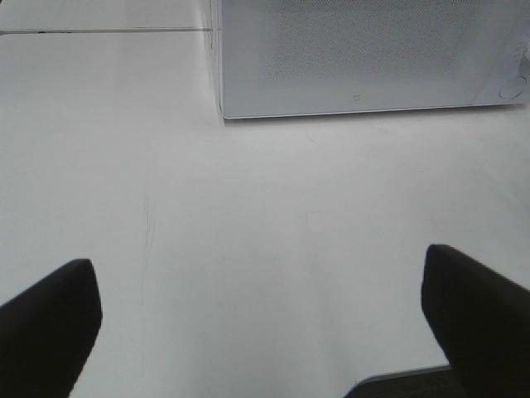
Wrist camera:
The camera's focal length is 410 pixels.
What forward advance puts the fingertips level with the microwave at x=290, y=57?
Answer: 38.8 centimeters
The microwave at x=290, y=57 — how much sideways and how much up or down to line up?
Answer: Right by 3.6 centimeters; up by 3.8 centimeters
